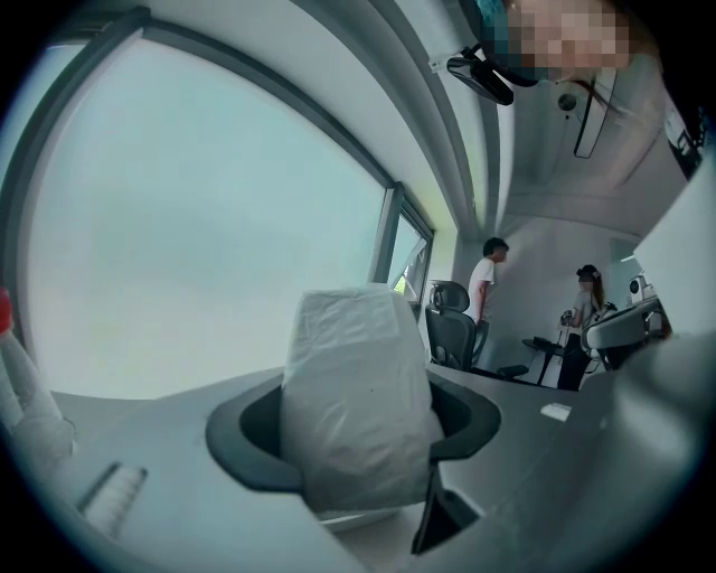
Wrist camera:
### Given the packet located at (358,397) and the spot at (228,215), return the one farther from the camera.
spot at (228,215)

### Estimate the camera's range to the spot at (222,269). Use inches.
18.8

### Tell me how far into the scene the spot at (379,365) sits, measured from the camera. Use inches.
2.7

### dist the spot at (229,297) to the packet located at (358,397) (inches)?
24.9

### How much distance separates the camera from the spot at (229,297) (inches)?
20.0

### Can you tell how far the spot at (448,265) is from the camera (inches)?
66.1

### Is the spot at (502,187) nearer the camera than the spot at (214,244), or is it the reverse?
spot at (214,244)

